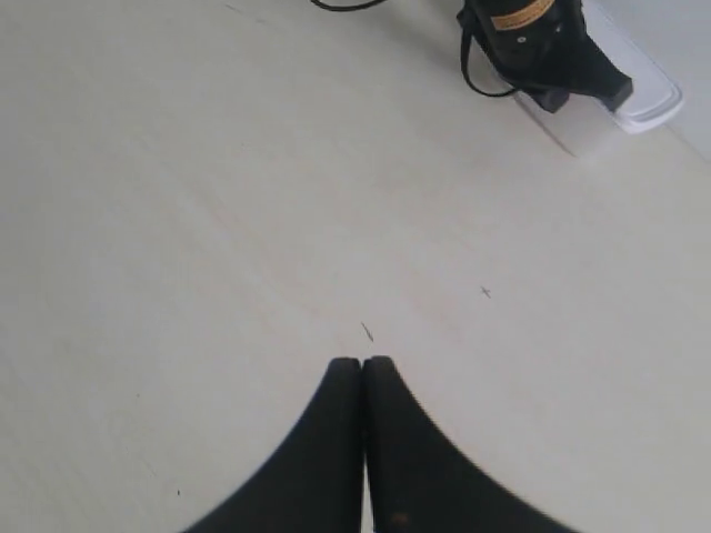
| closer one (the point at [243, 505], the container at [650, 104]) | point at [243, 505] |
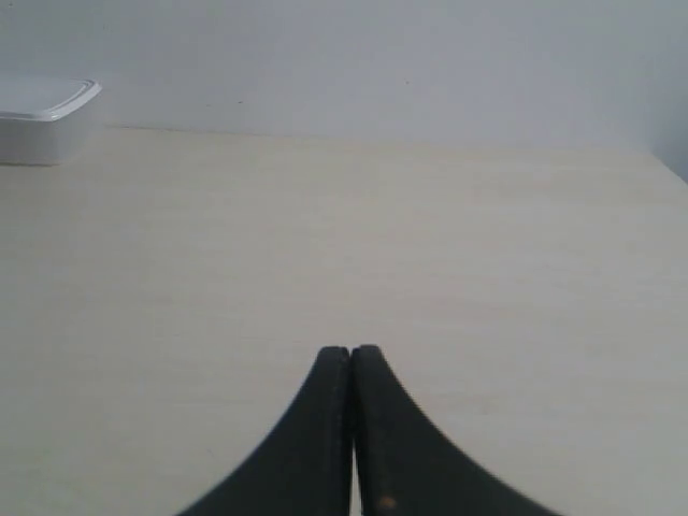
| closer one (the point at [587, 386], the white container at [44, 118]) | point at [587, 386] |
